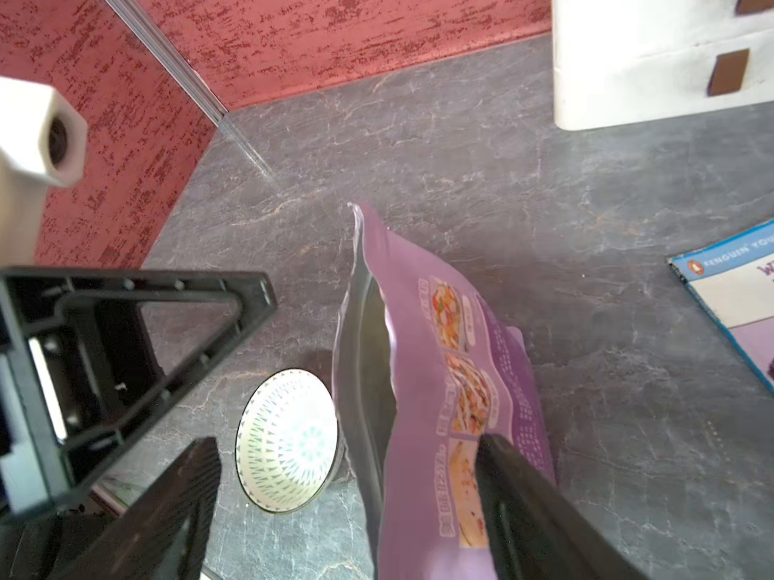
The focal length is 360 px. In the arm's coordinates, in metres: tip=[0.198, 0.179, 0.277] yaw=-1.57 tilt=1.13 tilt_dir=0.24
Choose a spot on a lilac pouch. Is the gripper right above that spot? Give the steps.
Lilac pouch: at (410, 445)
Where the gripper would land: (410, 477)
Gap right in the image: about 0.001 m
Gap up in the image: about 0.011 m
Image right, in the arm's axes = (cos(yaw), sin(yaw)) = (cos(-1.57), sin(-1.57)) = (0.001, -1.000)
Image up, in the arm's axes = (-sin(yaw), cos(yaw)) = (1.000, 0.001)
Move = gap right * image right + gap up * image up = 0.001 * (0.001, -1.000) + 0.011 * (1.000, 0.001) = (0.011, -0.001) m
Goal = tip + move = (0.198, 0.179) + (0.011, -0.001) = (0.209, 0.178) m
Length of the move = sqrt(0.011^2 + (-0.001)^2) = 0.011 m
Lined up (within 0.02 m)? 0.011 < 0.02, so yes
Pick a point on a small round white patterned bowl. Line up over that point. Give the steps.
Small round white patterned bowl: at (290, 450)
Where the gripper would land: (410, 477)
Gap right in the image: about -0.194 m
Gap up in the image: about 0.044 m
Image right, in the arm's axes = (cos(yaw), sin(yaw)) = (cos(-1.57), sin(-1.57)) = (0.001, -1.000)
Image up, in the arm's axes = (-sin(yaw), cos(yaw)) = (1.000, 0.001)
Move = gap right * image right + gap up * image up = -0.194 * (0.001, -1.000) + 0.044 * (1.000, 0.001) = (0.044, 0.194) m
Goal = tip + move = (0.198, 0.179) + (0.044, 0.194) = (0.242, 0.373) m
Length of the move = sqrt(0.044^2 + 0.194^2) = 0.199 m
Lined up to begin with (within 0.02 m)? 0.199 >= 0.02, so no
